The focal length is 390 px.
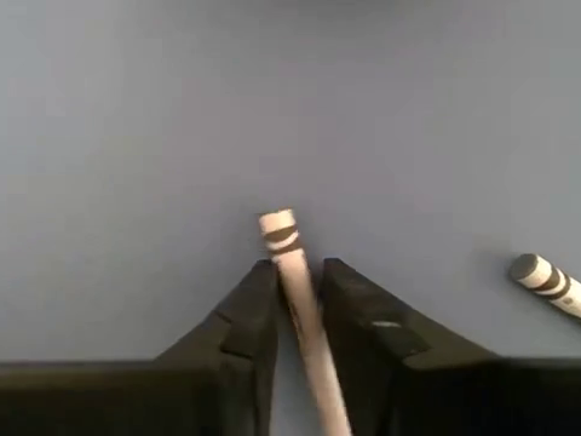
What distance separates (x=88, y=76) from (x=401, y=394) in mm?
97

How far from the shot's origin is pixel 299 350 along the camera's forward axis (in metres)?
0.098

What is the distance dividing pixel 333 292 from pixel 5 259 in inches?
3.11

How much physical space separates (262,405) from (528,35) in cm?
11.5

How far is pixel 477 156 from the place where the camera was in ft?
0.353

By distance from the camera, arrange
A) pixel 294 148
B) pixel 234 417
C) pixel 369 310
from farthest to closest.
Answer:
pixel 294 148
pixel 369 310
pixel 234 417

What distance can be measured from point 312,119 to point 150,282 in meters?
0.058

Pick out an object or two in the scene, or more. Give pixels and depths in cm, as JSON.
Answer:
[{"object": "pale crayon", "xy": [292, 267], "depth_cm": 9.7}]

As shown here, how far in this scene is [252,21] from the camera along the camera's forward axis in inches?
3.94

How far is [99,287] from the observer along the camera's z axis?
0.093 metres

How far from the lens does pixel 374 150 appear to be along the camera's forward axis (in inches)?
4.08

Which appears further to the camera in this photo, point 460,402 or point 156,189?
point 156,189

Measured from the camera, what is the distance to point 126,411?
0.115ft

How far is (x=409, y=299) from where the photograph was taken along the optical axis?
0.104 meters

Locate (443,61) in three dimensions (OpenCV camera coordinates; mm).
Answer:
(40, -41, 107)

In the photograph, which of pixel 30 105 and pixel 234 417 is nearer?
pixel 234 417

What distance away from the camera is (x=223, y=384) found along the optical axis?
0.034 m

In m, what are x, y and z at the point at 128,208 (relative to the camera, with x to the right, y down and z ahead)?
(-0.040, -0.002, 0.094)
